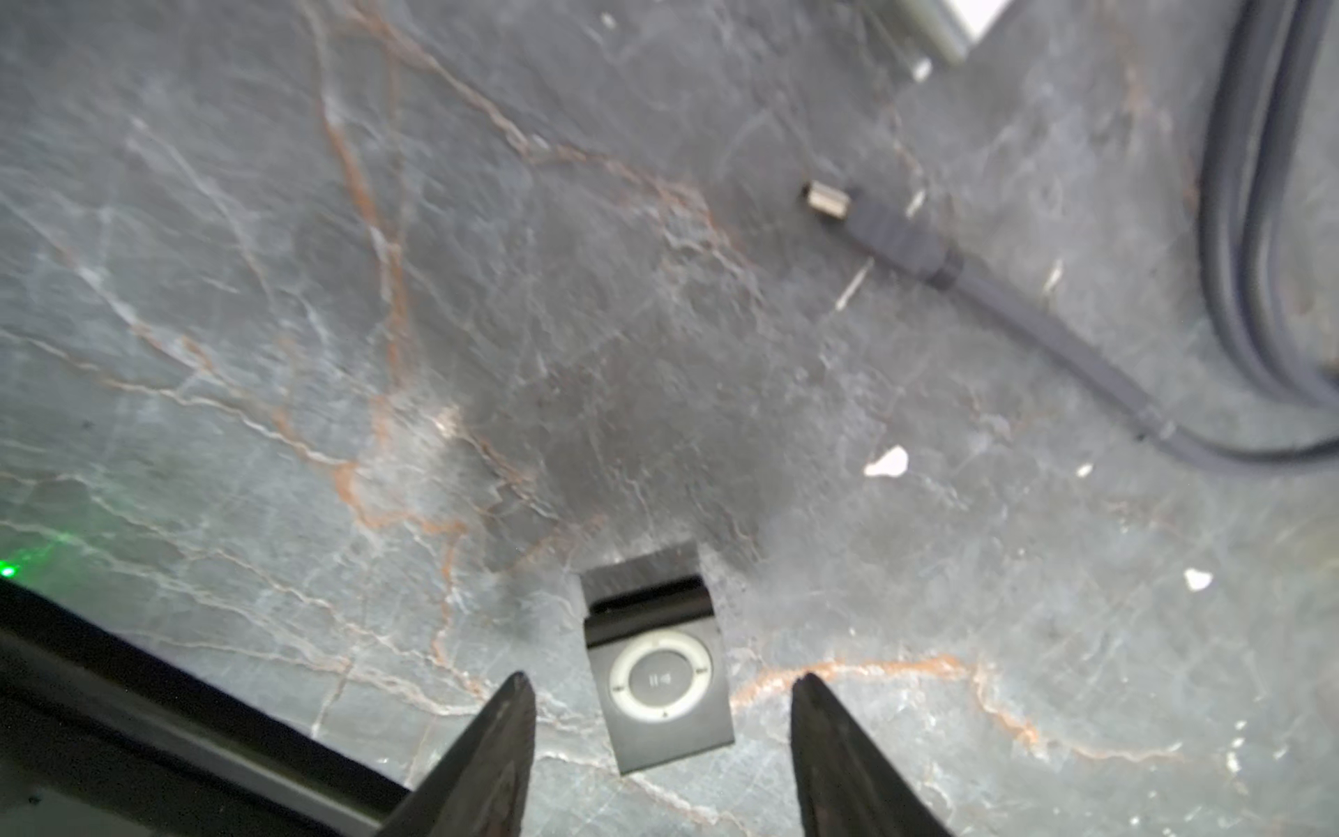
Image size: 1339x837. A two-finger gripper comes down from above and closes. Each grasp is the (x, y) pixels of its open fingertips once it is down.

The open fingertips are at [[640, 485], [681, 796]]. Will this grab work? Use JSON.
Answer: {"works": true}

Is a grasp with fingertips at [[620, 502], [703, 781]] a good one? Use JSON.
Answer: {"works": true}

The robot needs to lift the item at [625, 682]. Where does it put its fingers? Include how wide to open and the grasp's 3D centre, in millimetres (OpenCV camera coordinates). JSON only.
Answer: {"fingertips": [[551, 693], [760, 635]], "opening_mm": 51, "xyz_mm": [-1, 53, 111]}

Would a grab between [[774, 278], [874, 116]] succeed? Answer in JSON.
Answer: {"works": true}

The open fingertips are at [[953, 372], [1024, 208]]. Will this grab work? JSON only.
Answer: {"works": false, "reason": "misses"}

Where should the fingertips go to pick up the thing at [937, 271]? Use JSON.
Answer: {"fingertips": [[831, 314], [912, 154]]}

